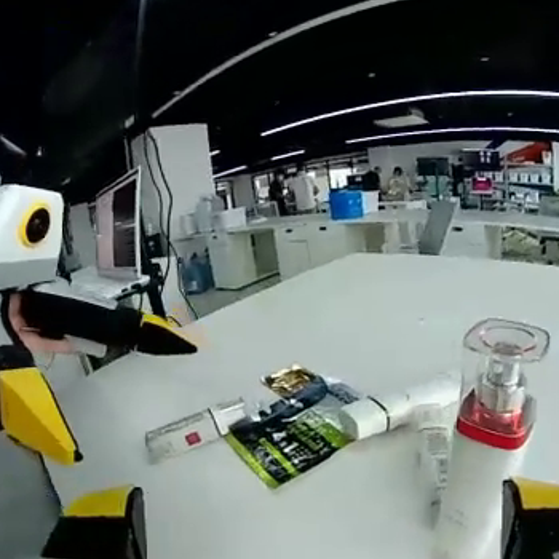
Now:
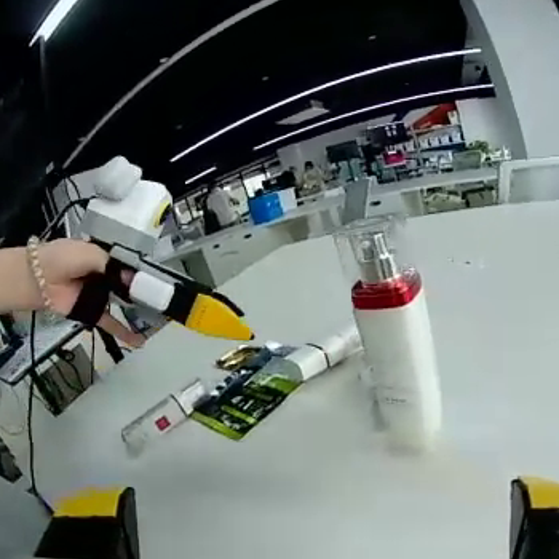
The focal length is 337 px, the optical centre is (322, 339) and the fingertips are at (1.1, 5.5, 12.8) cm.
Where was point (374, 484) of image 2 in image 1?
out of view
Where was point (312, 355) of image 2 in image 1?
[373, 415]
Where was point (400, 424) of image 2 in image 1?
[451, 536]
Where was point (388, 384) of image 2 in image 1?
[459, 508]
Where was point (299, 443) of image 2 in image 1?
[337, 515]
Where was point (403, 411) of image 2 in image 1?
[462, 532]
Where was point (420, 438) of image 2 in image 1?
[466, 556]
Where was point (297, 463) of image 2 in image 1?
[330, 541]
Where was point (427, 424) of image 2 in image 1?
[480, 551]
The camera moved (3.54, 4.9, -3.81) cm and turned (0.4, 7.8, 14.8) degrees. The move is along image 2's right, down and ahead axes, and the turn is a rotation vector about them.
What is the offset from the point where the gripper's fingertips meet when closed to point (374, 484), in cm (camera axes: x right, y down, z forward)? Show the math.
Same point in image 1: out of view, so can't triangulate
Depth ≈ 21.8 cm
Right of the camera ≈ 3.6 cm
Down from the camera ≈ 10.1 cm
From the fingertips = (right, down, depth) − fingertips = (3.6, 10.1, 21.8) − (1.1, 5.5, 12.8) = (2.5, 4.6, 9.0) cm
Between the fingers? no
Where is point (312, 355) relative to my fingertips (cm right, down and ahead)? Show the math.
Same point in image 1: (373, 415)
Lens distortion: small
Corrected for the turn = (373, 415) rotated by (-0.4, -7.8, -14.8) degrees = (345, 407)
Shift in y = 407 − 355 = 52 px
Pixels from centre = 407 − 339 = 68 px
Depth = (focal length × move down − pixels from centre × move ahead) / shift = (337 × 4.9 − 68 × (-3.81)) / 52 = (1651.3 − (-259.08)) / 52 = 1910.38 / 52 = 36.7 cm
Right of the camera = (x − centre x) × depth / focal length = (312 − 322) × 36.7 / 337 = -1.1 cm
Down from the camera = (y − centre y) × depth / focal length = (355 − 339) × 36.7 / 337 = 1.7 cm
From the fingertips = (right, down, depth) − fingertips = (-1.1, 1.7, 36.7) − (1.1, 5.5, 12.8) = (-2.2, -3.8, 23.9) cm
Between the fingers? no
